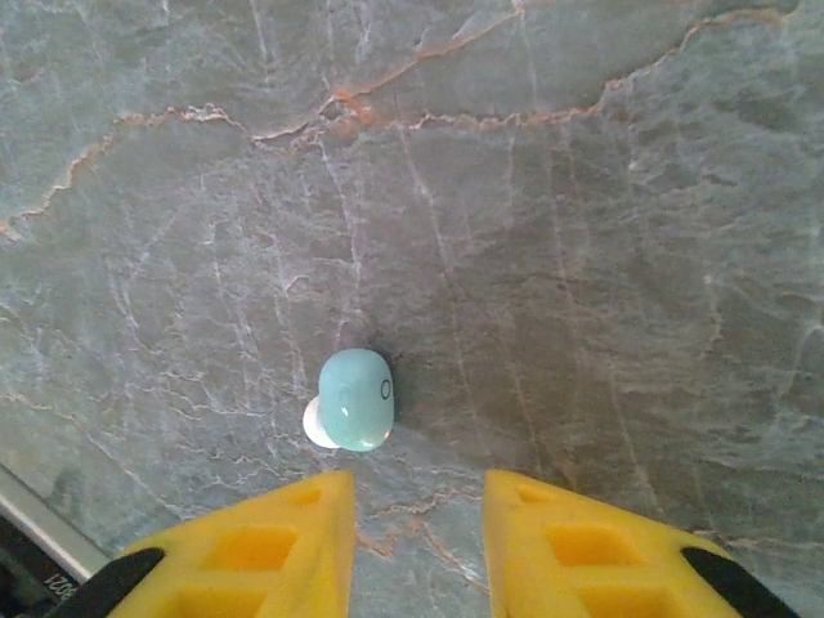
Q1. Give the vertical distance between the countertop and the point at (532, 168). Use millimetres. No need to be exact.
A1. 0

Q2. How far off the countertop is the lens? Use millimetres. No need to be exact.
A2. 85

